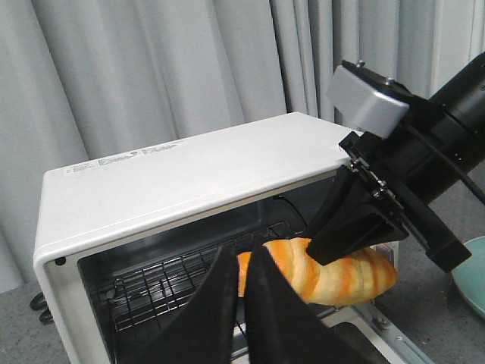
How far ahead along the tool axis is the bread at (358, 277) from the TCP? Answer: Approx. 13.8 centimeters.
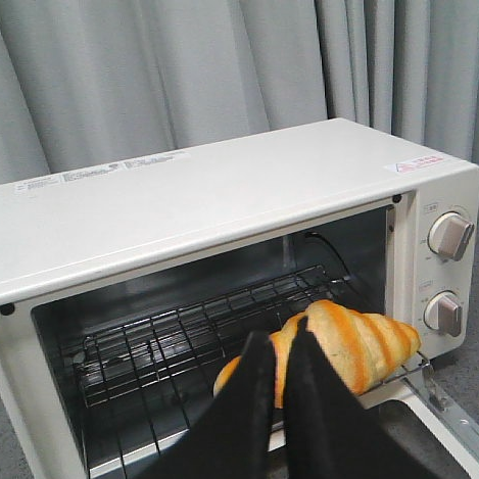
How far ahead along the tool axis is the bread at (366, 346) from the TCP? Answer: Approx. 19.3 centimeters.
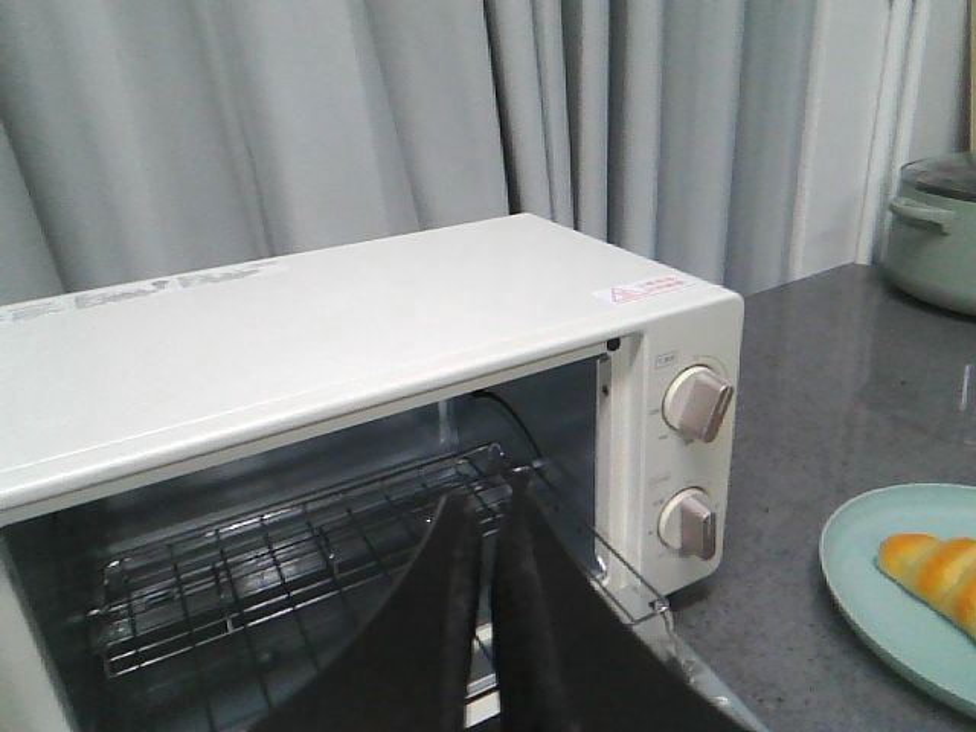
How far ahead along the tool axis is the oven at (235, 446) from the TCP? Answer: Approx. 14.5 centimeters.
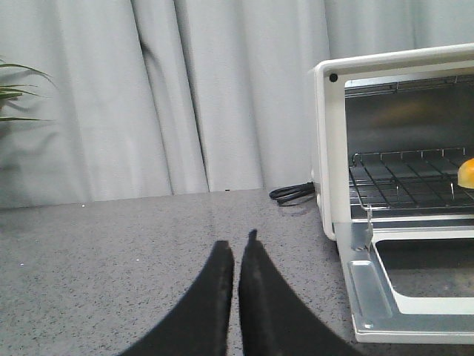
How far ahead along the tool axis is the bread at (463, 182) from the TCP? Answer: Approx. 19.9 centimeters.
